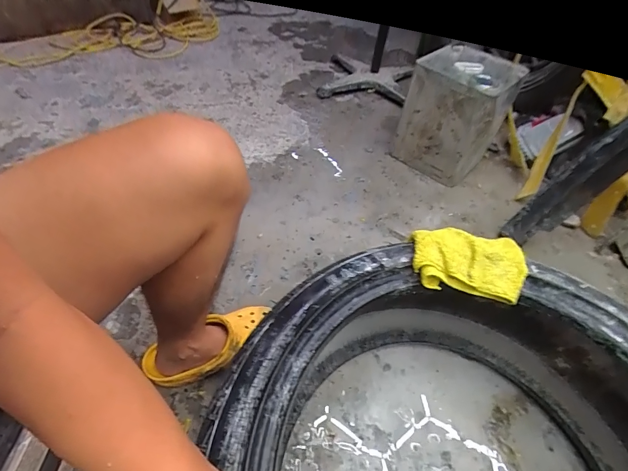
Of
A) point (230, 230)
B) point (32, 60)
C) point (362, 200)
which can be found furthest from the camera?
point (32, 60)

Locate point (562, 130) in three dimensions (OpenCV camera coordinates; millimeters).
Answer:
(736, -311, 1034)

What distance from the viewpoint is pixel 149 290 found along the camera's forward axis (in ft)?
1.33

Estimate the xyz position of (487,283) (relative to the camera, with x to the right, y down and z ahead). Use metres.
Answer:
(0.252, 0.069, 0.505)

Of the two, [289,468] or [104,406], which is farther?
[289,468]

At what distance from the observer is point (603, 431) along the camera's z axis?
0.61 meters

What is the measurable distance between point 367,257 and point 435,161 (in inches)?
26.46

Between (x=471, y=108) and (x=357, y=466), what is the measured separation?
87.5 centimetres

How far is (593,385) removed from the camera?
2.011 ft

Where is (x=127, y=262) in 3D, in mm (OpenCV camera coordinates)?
(-169, 24, 315)

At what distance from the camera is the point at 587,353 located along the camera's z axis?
1.987 ft

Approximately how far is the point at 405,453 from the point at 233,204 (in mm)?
508

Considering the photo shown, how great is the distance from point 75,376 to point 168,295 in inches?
7.53

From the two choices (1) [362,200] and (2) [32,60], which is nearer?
(1) [362,200]

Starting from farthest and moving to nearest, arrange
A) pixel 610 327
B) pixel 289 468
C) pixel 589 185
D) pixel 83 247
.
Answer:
1. pixel 589 185
2. pixel 289 468
3. pixel 610 327
4. pixel 83 247

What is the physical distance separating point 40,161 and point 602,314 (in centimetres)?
68.4

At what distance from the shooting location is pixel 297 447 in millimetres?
572

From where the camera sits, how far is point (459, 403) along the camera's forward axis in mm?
641

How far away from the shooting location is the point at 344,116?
4.741ft

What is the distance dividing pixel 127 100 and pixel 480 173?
121.2 centimetres

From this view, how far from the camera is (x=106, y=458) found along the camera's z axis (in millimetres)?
225

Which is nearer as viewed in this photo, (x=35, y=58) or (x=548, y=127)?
(x=548, y=127)

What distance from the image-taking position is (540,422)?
2.039ft
